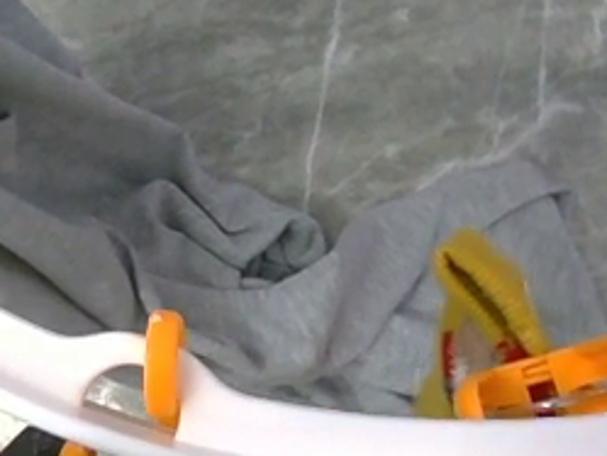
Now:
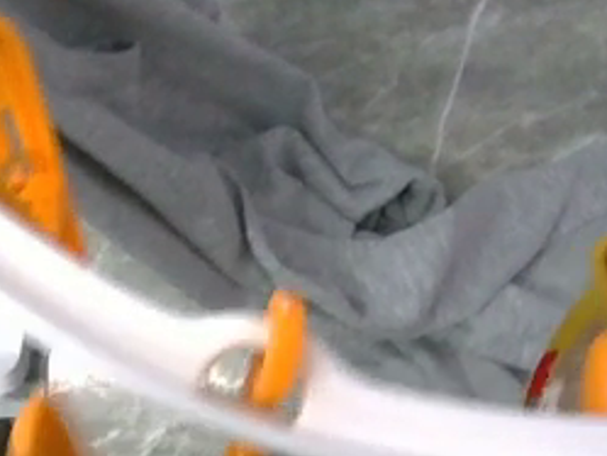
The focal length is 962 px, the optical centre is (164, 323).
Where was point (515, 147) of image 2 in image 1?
[382, 179]
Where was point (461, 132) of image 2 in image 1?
[329, 169]
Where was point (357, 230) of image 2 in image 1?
[243, 277]
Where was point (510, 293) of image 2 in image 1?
[397, 323]
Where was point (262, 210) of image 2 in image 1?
[150, 269]
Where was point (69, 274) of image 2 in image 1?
moved
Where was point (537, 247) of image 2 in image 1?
[415, 275]
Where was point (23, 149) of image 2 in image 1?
moved
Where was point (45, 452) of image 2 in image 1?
moved
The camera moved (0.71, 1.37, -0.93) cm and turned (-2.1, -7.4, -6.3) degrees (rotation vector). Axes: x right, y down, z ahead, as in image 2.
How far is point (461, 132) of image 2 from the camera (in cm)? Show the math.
Match in image 1: (329, 169)
Lens distortion: small
Corrected for the turn = (329, 169) rotated by (2.1, 7.4, 6.3) degrees = (481, 154)
Parallax in y = 154 - 132 = 22 px
Pixels from centre = 154 - 323 = -169 px
Depth = (focal length × move down - pixels from centre × move ahead) / parallax = (962 × 1.37 - (-169) × (-0.93)) / 22 = (1317.94 - 157.17) / 22 = 1160.77 / 22 = 52.8 cm
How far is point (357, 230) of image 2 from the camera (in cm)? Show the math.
Match in image 1: (243, 277)
Lens distortion: small
Corrected for the turn = (243, 277) rotated by (2.1, 7.4, 6.3) degrees = (377, 256)
Parallax in y = 256 - 230 = 26 px
Pixels from centre = 256 - 323 = -67 px
Depth = (focal length × move down - pixels from centre × move ahead) / parallax = (962 × 1.37 - (-67) × (-0.93)) / 26 = (1317.94 - 62.31) / 26 = 1255.63 / 26 = 48.3 cm
